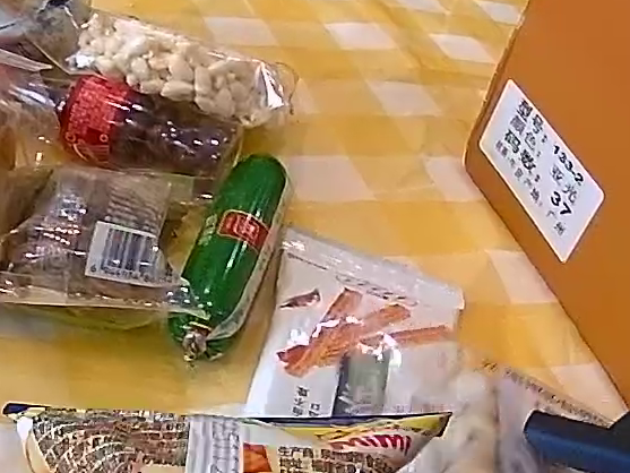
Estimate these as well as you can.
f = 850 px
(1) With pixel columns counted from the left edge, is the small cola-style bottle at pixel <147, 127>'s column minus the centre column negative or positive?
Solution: negative
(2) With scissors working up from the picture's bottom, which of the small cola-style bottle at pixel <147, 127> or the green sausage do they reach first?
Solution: the green sausage
